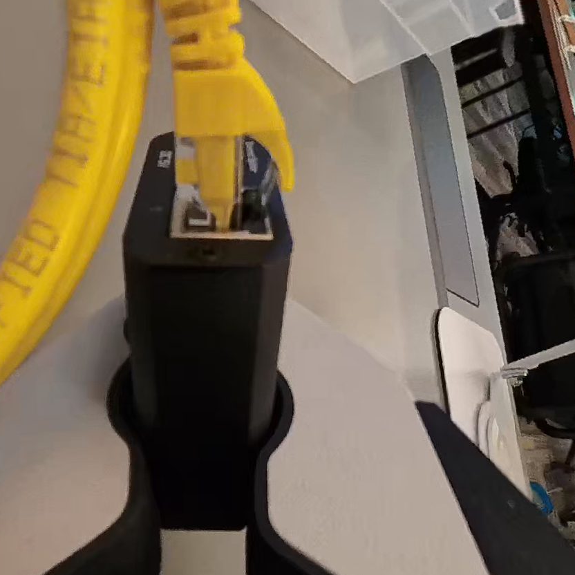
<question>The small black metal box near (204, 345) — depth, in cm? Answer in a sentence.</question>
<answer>The distance between the lens and the small black metal box near (204, 345) is 7.0 centimeters.</answer>
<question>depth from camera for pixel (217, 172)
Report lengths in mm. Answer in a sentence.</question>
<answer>The z-distance from the camera to pixel (217, 172) is 67 millimeters.</answer>
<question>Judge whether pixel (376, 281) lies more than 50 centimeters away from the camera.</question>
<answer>Nope</answer>
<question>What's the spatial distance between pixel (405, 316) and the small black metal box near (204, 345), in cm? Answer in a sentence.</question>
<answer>Measured in 3D, the distance from pixel (405, 316) to the small black metal box near (204, 345) is 33.8 centimeters.</answer>
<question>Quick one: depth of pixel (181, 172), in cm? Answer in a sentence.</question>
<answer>Looking through the camera, pixel (181, 172) is about 6.8 centimeters away.</answer>
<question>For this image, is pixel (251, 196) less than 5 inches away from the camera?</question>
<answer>Yep</answer>
